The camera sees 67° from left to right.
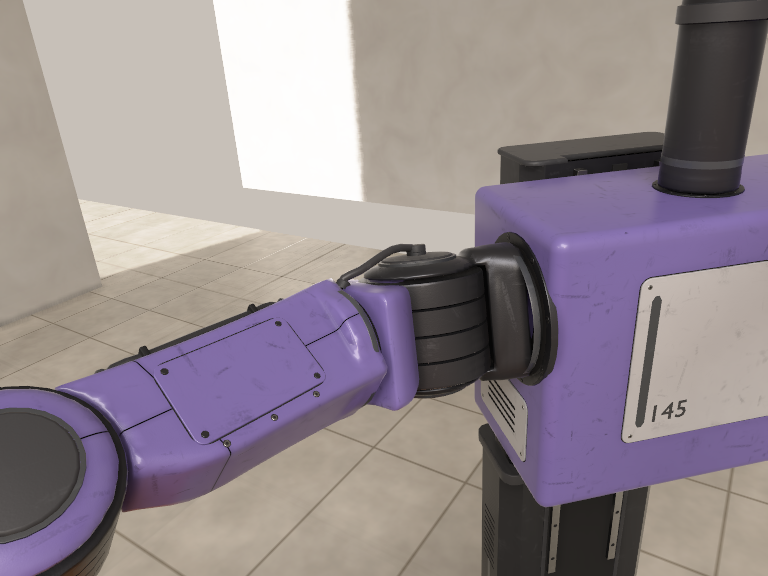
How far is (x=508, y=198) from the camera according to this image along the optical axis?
49.0 cm

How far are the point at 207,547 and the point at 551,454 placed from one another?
153.8 centimetres

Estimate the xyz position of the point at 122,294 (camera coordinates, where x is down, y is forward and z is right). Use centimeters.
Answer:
(4.0, 352.8, -159.9)

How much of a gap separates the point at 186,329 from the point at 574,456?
9.289ft

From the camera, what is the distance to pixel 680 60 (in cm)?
44.3

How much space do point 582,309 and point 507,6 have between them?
13.232ft

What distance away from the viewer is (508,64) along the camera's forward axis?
13.228 ft

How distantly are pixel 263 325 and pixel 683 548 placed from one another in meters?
1.690

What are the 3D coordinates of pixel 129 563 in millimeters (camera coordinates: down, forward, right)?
(796, 1666, -735)

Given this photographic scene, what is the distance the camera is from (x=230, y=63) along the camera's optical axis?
5.454m

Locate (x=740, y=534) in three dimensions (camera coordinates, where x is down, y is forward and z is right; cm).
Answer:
(69.7, 163.0, 100.7)

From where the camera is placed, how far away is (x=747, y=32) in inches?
16.16

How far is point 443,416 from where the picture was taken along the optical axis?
2213mm

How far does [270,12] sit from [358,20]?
36.79 inches

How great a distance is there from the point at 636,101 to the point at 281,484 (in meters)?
3.204

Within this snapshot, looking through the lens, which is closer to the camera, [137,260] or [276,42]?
[137,260]

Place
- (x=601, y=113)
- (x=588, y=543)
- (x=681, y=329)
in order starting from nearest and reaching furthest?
(x=681, y=329)
(x=588, y=543)
(x=601, y=113)

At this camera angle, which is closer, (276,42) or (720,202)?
(720,202)

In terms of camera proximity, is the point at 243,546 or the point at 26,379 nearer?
the point at 243,546

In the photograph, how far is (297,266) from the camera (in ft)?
12.421

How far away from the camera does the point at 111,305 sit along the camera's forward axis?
3.383 meters

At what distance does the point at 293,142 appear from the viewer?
538.2cm

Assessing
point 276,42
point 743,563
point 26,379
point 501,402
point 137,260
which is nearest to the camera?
point 501,402
